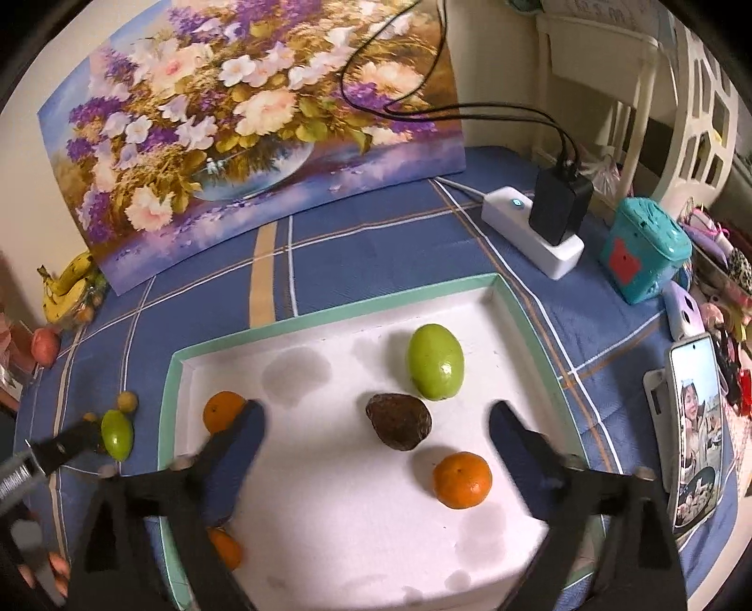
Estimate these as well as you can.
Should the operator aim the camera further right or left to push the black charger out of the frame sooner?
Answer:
left
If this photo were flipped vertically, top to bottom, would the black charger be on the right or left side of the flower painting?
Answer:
right
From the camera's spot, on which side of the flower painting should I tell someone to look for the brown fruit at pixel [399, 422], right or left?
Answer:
right
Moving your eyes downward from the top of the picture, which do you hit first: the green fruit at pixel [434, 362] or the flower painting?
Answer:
the flower painting
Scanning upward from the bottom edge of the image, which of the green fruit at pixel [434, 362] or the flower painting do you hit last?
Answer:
the flower painting
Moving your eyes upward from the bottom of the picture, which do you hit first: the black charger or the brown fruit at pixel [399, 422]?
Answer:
the brown fruit
